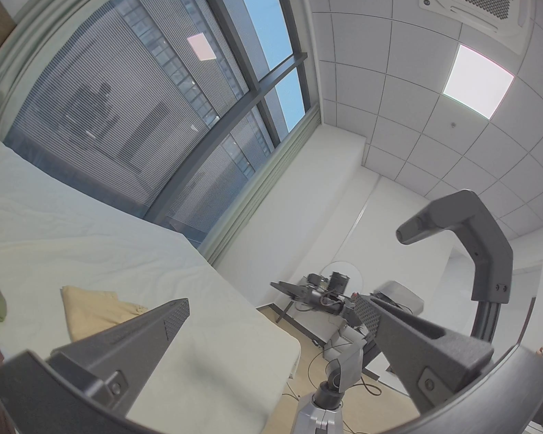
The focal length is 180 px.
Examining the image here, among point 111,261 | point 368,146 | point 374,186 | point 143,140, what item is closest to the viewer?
point 111,261

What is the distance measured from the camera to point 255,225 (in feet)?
7.96

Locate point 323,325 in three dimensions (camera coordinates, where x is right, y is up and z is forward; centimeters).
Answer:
(78.4, -164.4, 240.9)

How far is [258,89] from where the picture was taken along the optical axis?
157.5 cm

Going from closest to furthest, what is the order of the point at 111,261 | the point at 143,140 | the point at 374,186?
the point at 111,261 < the point at 143,140 < the point at 374,186

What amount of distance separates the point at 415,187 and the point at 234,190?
2966 mm

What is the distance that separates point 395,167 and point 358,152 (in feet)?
2.46

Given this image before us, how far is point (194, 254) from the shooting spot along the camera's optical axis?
143.1cm

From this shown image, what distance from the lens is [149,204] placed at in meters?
1.41

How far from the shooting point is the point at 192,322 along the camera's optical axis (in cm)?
64.9

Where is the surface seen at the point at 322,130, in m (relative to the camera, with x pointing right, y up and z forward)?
(0.823, 1.379, 2.605)

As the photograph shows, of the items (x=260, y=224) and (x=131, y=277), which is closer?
(x=131, y=277)

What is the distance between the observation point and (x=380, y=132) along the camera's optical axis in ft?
6.85

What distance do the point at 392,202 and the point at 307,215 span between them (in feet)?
5.49

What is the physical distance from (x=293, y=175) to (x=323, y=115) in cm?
111.1

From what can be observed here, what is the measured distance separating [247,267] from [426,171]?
2930 mm

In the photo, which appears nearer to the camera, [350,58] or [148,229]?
[148,229]

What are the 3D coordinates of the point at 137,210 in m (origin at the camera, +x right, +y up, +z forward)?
(-1.178, 0.051, 1.336)

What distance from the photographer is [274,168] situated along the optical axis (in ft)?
7.44

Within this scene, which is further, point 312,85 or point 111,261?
point 312,85

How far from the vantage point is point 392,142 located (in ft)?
6.92

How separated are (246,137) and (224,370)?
1995 millimetres

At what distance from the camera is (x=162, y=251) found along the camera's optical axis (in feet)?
3.40
